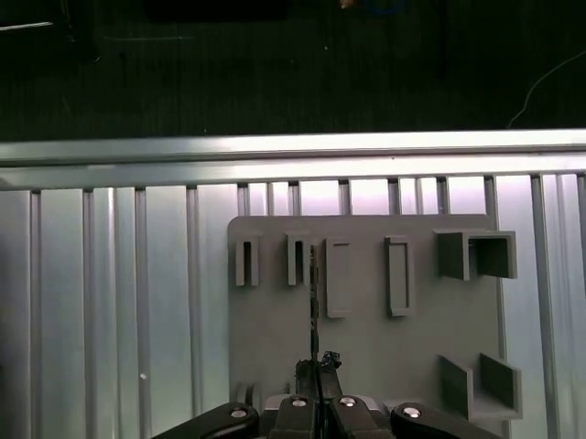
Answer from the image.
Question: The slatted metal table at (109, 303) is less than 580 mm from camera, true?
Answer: Yes

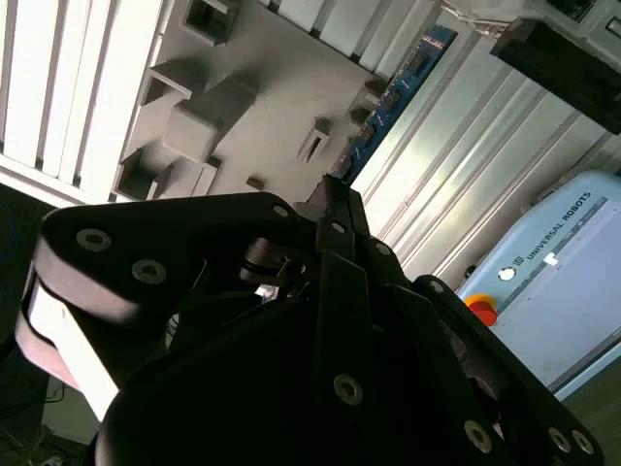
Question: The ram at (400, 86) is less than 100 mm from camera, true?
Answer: No

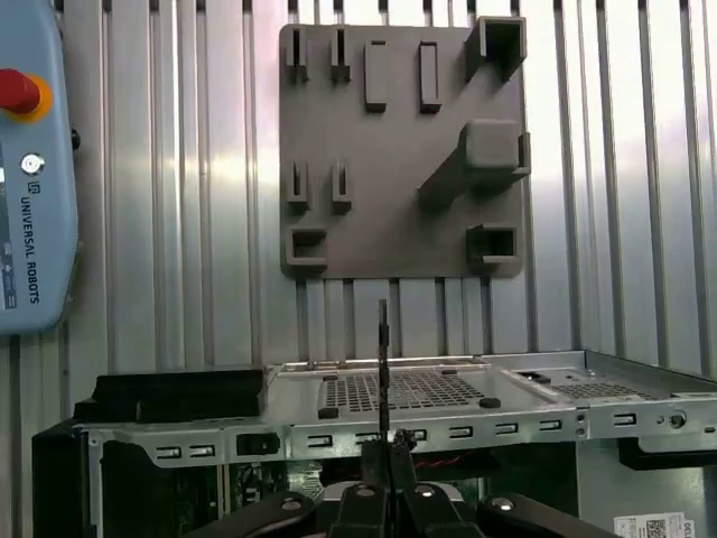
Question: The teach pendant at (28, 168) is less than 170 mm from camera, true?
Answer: No

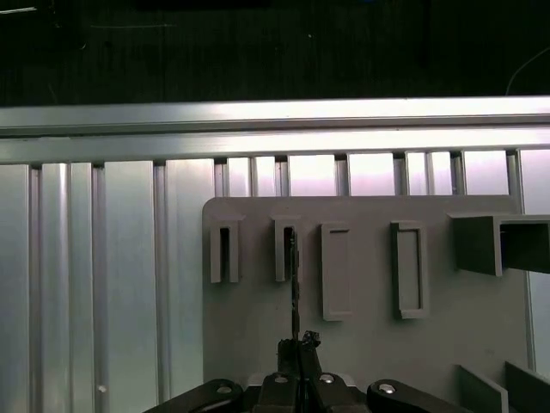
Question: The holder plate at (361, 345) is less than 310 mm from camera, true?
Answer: Yes

